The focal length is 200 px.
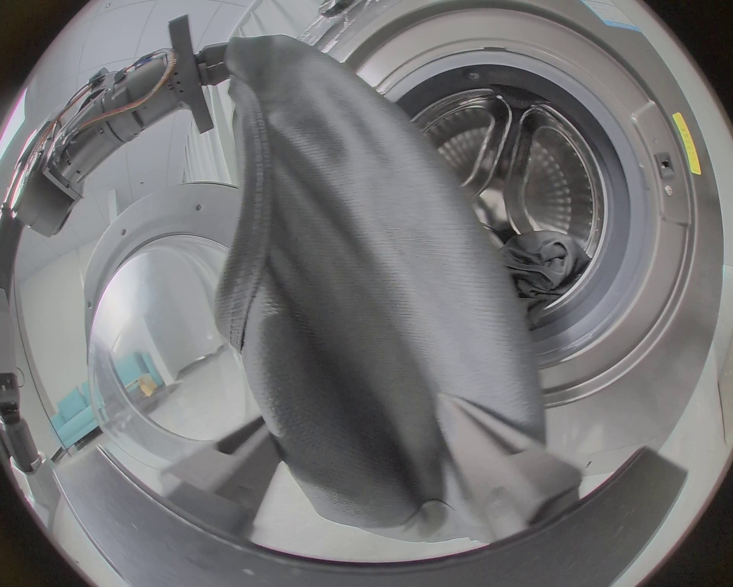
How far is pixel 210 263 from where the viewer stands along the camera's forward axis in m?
0.210

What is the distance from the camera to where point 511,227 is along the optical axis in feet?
1.133

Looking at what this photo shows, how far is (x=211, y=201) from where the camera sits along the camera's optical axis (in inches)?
7.97

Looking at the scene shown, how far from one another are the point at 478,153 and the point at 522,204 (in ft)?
0.466

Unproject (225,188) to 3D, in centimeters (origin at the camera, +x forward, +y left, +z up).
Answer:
(20.9, 18.9, 13.8)

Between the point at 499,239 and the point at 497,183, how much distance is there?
0.386ft

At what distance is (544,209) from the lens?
11.28 inches

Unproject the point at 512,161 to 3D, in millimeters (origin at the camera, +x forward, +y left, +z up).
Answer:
(300, -292, 266)

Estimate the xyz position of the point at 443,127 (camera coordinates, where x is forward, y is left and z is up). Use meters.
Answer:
(0.336, -0.162, 0.355)

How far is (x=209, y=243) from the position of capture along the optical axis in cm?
20.7

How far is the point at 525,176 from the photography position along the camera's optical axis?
0.974 feet

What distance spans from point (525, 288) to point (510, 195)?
22.5cm

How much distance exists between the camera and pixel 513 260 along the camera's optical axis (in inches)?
10.09

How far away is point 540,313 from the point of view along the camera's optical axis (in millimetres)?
201

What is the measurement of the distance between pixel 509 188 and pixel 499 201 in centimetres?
3.5

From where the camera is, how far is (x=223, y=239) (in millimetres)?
213
